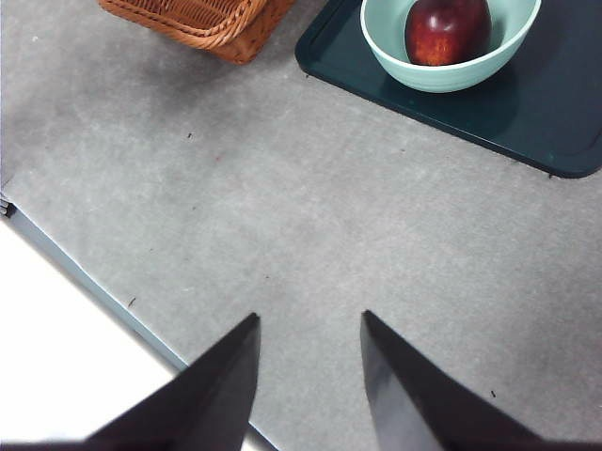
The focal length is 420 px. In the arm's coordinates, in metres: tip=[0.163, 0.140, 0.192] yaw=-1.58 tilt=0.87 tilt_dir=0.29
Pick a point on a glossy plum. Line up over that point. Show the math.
Glossy plum: at (447, 31)
Where the gripper would land: (394, 381)
Gap right in the image ≈ 0.062 m
Gap up in the image ≈ 0.220 m
Image right, in the arm's axes = (cos(yaw), sin(yaw)) = (cos(-1.58), sin(-1.58)) = (-0.009, -1.000)
Image up, in the arm's axes = (-sin(yaw), cos(yaw)) = (1.000, -0.009)
Move = gap right × image right + gap up × image up = 0.062 × (-0.009, -1.000) + 0.220 × (1.000, -0.009) = (0.219, -0.064) m
Goal = tip + move = (0.163, 0.140) + (0.219, -0.064) = (0.382, 0.076) m
Distance to move = √(0.219² + (-0.064)²) = 0.228 m
Lined up already (within 0.02 m)? 0.228 ≥ 0.02, so no
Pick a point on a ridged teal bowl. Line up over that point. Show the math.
Ridged teal bowl: at (442, 77)
Where the gripper would land: (394, 381)
Gap right in the image ≈ 0.054 m
Gap up in the image ≈ 0.185 m
Image right, in the arm's axes = (cos(yaw), sin(yaw)) = (cos(-1.58), sin(-1.58)) = (-0.009, -1.000)
Image up, in the arm's axes = (-sin(yaw), cos(yaw)) = (1.000, -0.009)
Move = gap right × image right + gap up × image up = 0.054 × (-0.009, -1.000) + 0.185 × (1.000, -0.009) = (0.185, -0.056) m
Goal = tip + move = (0.163, 0.140) + (0.185, -0.056) = (0.348, 0.084) m
Distance to move = √(0.185² + (-0.056)²) = 0.193 m
Lined up already (within 0.02 m)? 0.193 ≥ 0.02, so no
